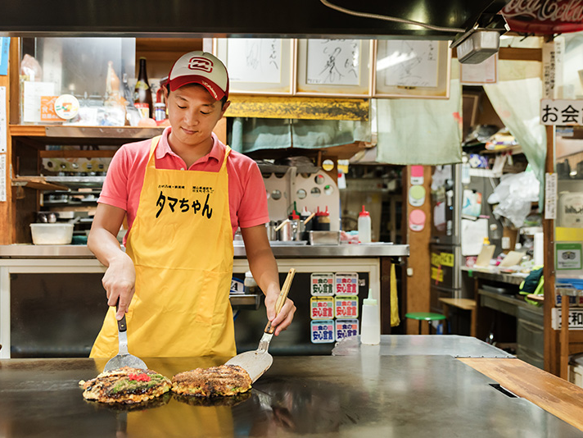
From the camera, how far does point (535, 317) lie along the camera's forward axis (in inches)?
174

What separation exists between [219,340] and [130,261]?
18.1 inches

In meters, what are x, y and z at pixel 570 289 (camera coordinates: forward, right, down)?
(3.69, 2.00, 0.51)

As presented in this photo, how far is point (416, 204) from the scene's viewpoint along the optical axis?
270 inches

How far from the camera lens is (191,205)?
180cm

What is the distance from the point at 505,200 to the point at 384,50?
3.31 meters

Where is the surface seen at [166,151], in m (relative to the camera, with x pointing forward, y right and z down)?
(1.81, -0.43, -0.23)

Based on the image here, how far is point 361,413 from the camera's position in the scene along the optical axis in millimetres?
1066

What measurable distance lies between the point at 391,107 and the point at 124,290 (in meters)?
3.41

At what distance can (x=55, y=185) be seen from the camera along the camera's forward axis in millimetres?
3717

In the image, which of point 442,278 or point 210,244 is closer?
point 210,244

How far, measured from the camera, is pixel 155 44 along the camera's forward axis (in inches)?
157

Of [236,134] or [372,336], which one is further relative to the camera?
[236,134]

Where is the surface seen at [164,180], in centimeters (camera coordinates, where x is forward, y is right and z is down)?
(179, -44, -13)

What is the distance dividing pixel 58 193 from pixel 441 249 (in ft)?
14.8

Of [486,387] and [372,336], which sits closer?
[486,387]

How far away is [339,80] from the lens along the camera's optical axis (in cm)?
372

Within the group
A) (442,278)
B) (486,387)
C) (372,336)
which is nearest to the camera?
(486,387)

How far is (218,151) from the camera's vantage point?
1869mm

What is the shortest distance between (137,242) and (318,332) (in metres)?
1.68

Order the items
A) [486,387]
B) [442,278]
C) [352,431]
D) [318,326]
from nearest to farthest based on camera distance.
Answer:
[352,431] → [486,387] → [318,326] → [442,278]

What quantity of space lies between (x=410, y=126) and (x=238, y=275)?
2.02m

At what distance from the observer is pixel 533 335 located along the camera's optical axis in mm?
4397
